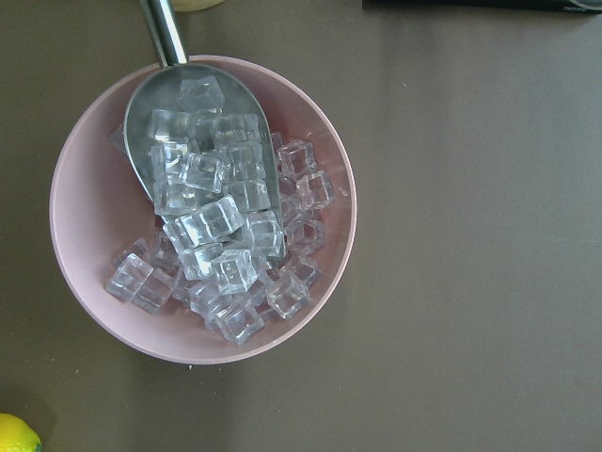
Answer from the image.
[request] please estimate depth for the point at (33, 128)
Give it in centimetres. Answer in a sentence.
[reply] The point at (33, 128) sits 38 cm from the camera.
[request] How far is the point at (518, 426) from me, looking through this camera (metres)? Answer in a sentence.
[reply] The point at (518, 426) sits 0.36 m from the camera.
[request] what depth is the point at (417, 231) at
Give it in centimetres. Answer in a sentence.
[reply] The distance from the camera to the point at (417, 231) is 37 cm.
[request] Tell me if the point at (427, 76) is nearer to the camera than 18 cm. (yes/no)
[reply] No
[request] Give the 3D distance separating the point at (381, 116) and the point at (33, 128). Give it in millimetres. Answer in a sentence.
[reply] In the real scene, the point at (381, 116) and the point at (33, 128) are separated by 307 mm, point to point.
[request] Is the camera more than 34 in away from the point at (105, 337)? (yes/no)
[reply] No
